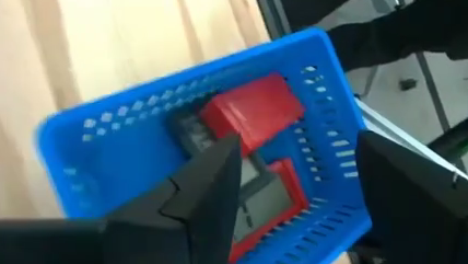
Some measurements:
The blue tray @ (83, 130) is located 0.098 metres from the end effector's fingertips.
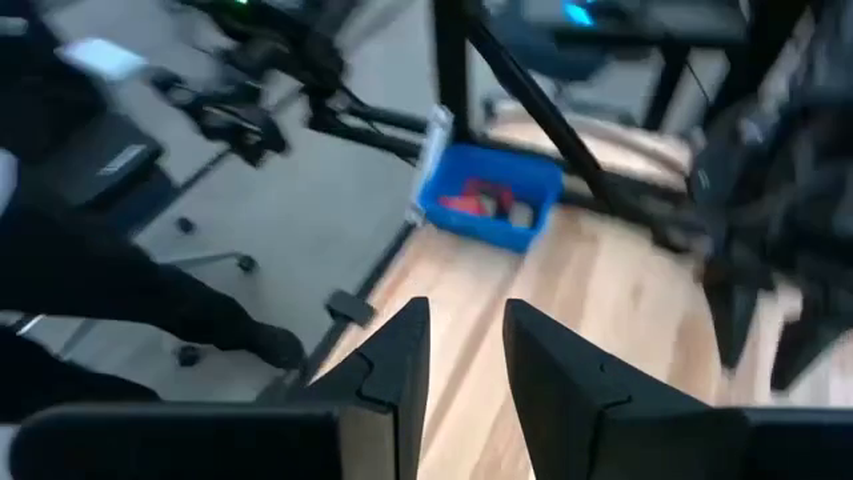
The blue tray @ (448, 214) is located 0.419 metres from the end effector's fingertips.
